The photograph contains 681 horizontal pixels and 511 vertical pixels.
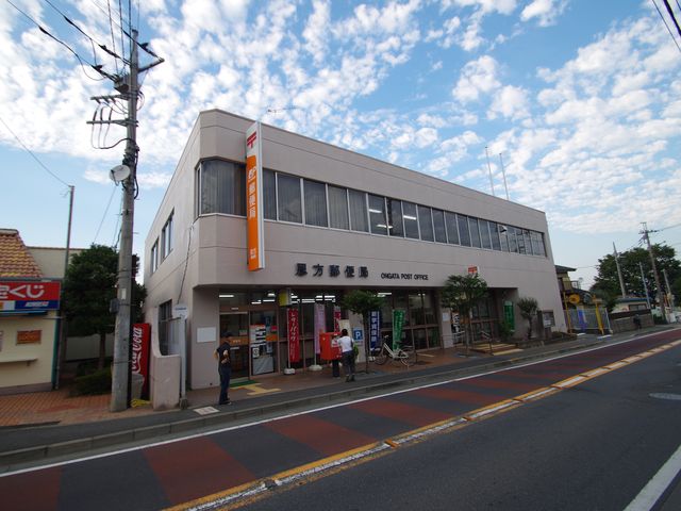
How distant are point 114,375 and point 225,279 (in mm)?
3826

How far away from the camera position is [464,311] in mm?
17406

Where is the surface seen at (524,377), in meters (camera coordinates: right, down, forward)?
(5.66, 3.76, 11.16)

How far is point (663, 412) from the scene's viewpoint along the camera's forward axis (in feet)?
22.0

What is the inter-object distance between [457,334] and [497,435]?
14.9 metres

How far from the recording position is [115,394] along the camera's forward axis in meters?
8.87

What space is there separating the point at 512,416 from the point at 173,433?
6532mm

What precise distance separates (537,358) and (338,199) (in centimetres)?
1108

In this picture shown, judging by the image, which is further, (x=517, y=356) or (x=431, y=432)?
(x=517, y=356)

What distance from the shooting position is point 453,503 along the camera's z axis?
382cm

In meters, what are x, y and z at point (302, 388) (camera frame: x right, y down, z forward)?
(-1.10, 3.87, 10.58)

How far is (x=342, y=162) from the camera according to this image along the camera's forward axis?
1559 cm

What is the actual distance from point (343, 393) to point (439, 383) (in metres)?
3.15

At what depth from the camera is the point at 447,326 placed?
19.5 meters

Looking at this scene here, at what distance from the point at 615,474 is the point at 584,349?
17.1 meters

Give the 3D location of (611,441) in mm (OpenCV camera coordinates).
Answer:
(4035, 2767, 5391)

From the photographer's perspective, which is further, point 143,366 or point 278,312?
point 278,312

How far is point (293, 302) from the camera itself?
14172 millimetres

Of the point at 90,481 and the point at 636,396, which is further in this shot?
the point at 636,396

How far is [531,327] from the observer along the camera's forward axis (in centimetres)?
2183

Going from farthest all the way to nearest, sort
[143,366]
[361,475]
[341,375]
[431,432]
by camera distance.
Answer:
[341,375]
[143,366]
[431,432]
[361,475]

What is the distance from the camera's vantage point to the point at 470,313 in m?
21.4

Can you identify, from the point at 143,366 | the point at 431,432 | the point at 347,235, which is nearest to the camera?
the point at 431,432
